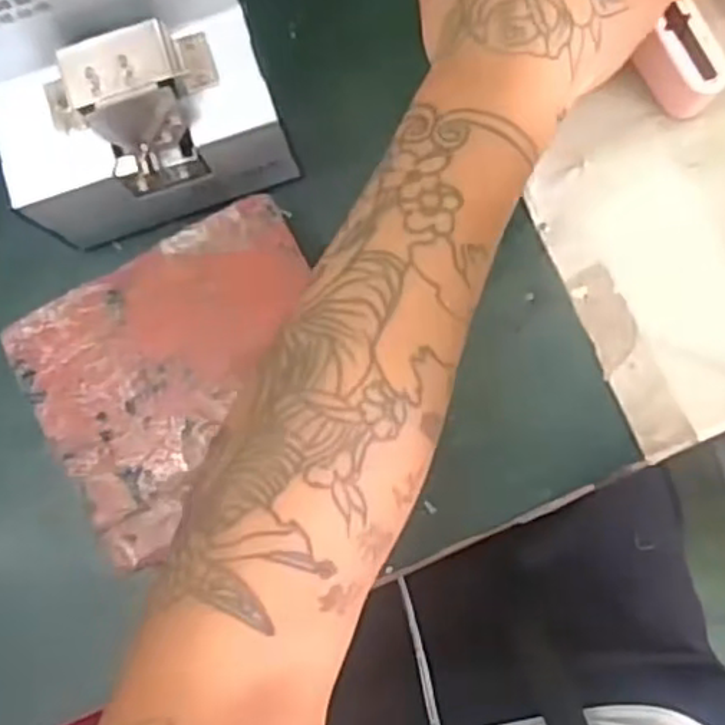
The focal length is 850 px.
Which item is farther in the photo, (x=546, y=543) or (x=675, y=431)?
(x=546, y=543)

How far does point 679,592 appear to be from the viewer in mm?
577

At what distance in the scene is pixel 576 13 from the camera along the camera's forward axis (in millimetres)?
342

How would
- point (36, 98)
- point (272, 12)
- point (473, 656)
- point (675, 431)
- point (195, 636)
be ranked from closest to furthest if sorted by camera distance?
point (195, 636), point (36, 98), point (675, 431), point (272, 12), point (473, 656)

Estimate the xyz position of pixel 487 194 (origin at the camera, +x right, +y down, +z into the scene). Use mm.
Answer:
(50, -66, 330)

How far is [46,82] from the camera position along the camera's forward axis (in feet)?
1.233

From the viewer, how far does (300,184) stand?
447mm

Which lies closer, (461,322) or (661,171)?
(461,322)

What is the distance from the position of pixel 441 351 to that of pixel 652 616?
0.318 meters

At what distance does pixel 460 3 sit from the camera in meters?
0.355

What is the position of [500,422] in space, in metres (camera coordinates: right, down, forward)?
(0.071, 0.030, 0.428)

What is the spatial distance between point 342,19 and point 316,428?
0.261m

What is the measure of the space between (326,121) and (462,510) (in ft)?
0.712

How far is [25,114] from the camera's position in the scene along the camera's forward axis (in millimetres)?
377

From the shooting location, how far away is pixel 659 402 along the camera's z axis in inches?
16.50

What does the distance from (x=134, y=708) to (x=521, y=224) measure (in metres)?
0.291

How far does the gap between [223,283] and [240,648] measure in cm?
18.3

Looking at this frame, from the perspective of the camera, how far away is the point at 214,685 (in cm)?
27.7

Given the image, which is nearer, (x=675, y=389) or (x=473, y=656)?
(x=675, y=389)

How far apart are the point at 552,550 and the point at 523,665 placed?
7.8cm

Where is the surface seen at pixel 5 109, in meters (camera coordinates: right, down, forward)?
(-0.155, -0.111, 0.379)

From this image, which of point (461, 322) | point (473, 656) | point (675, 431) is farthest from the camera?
point (473, 656)

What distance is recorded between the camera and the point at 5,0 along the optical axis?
1.092 ft
